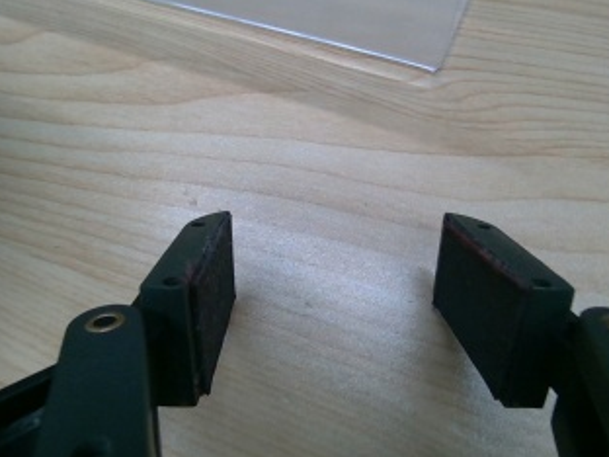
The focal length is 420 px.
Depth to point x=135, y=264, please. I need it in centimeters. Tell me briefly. The depth of point x=135, y=264 is 11.4 cm.
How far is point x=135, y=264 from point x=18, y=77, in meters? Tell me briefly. Measured in 3D, the distance from point x=135, y=264 to point x=18, y=77 is 0.097 m.
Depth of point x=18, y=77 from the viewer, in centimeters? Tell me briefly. From where the picture was taken, point x=18, y=77 is about 15.3 cm away.
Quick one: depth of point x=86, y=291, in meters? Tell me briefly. From the lens, point x=86, y=291 is about 0.111 m away.
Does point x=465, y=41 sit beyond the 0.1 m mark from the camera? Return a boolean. True
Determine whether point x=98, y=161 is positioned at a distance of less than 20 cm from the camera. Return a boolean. True
